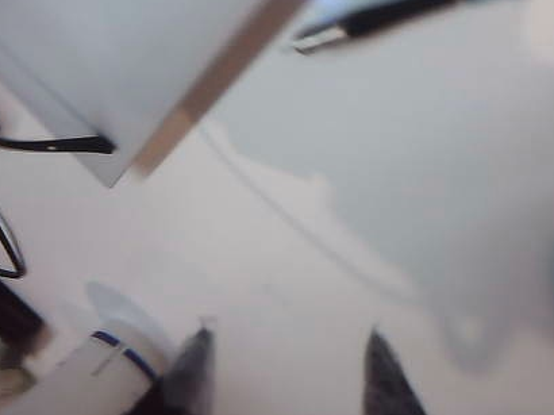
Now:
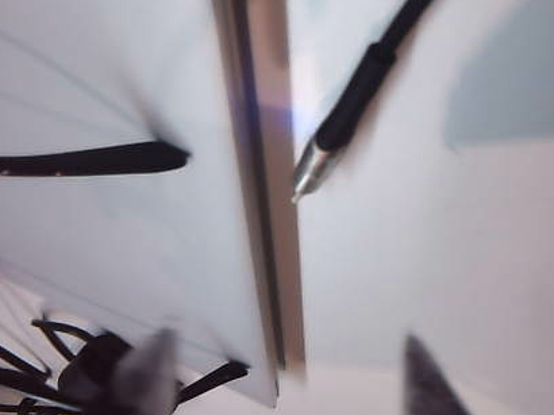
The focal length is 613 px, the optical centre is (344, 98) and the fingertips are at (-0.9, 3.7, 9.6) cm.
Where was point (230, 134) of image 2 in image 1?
out of view
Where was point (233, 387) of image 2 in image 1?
[81, 158]
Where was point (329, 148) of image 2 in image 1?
[351, 33]
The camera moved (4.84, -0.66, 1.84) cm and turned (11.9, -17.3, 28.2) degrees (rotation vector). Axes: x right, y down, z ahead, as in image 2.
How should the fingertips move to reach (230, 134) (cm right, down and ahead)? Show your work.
Match in image 1: out of view, so can't triangulate
Depth by eye: about 13.4 cm
Right of the camera = (x - centre x) * depth / focal length = (230 - 344) * 13.4 / 613 = -2.5 cm
Down from the camera = (y - centre y) * depth / focal length = (134 - 98) * 13.4 / 613 = 0.8 cm
Offset = (right, down, depth) - fingertips = (-2.5, 0.8, 13.4) - (-0.9, 3.7, 9.6) = (-1.6, -2.9, 3.8) cm
Is that point where the fingertips would close? no
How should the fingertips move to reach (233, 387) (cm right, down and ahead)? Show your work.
Match in image 1: (81, 158)
Lens distortion: small
With the camera's turn undone = (81, 158) rotated by (-11.9, 17.3, -28.2) degrees = (353, 352)
Disparity in x = 353 - 233 = 120 px
Pixels from centre = 353 - 344 = 9 px
Depth = (focal length * move right - pixels from centre * move ahead) / disparity = (613 * 4.84 - 9 * 1.84) / 120 = (2966.92 - 16.56) / 120 = 2950.36 / 120 = 24.6 cm
Right of the camera = (x - centre x) * depth / focal length = (233 - 344) * 24.6 / 613 = -4.5 cm
Down from the camera = (y - centre y) * depth / focal length = (387 - 98) * 24.6 / 613 = 11.6 cm
Offset = (right, down, depth) - fingertips = (-4.5, 11.6, 24.6) - (-0.9, 3.7, 9.6) = (-3.6, 7.9, 15.0) cm
Is that point where the fingertips would close? no
